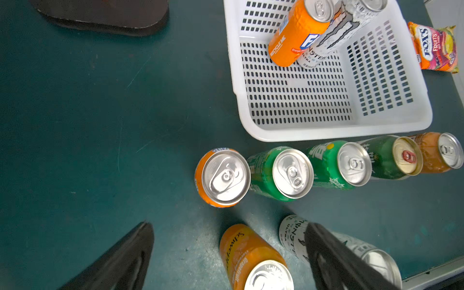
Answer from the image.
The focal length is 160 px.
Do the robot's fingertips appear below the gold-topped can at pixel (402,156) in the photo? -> Yes.
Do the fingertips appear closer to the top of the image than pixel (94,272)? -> Yes.
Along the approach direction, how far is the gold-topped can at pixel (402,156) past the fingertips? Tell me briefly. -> Looks like 0.138 m.
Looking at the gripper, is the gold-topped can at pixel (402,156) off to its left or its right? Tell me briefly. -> The gold-topped can at pixel (402,156)? right.
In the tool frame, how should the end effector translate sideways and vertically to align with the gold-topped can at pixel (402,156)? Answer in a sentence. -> Shift 0.251 m to the right and 0.038 m down.
